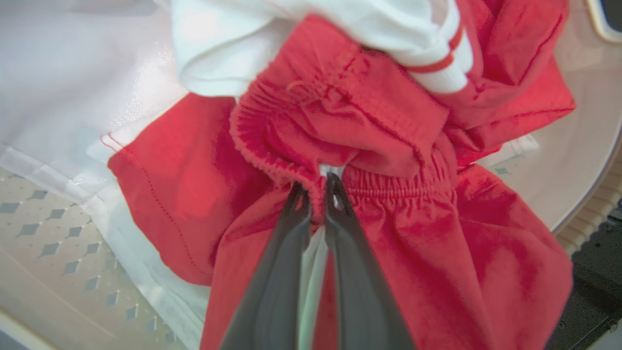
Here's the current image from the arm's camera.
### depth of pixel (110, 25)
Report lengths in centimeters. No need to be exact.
Maybe 11 cm.

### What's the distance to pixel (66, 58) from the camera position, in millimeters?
102 mm.

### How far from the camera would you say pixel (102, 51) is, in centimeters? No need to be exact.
Looks like 11 cm.

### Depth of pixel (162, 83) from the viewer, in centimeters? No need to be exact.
Roughly 14 cm.

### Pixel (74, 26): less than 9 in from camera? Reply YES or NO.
YES.

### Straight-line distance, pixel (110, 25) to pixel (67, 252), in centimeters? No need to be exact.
Somewhere around 11 cm.

